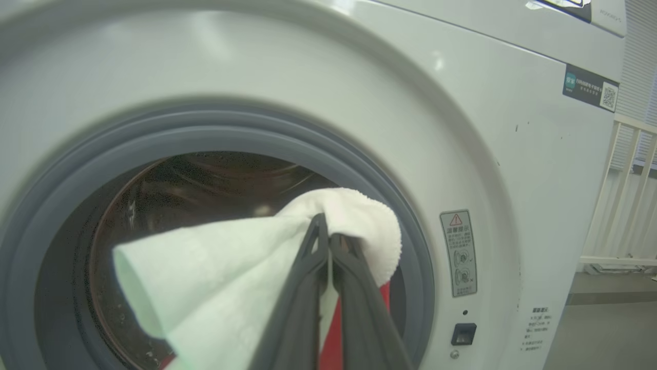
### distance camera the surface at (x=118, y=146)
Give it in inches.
Approx. 6.0 in

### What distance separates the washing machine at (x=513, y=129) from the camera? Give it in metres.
Approx. 0.186 m

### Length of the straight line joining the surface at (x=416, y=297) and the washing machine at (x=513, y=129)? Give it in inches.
Approx. 6.0 in

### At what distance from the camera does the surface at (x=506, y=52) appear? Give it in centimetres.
Approx. 17.6 cm

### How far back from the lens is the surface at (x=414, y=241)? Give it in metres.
Approx. 0.198 m

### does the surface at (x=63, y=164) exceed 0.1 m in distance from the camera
Yes

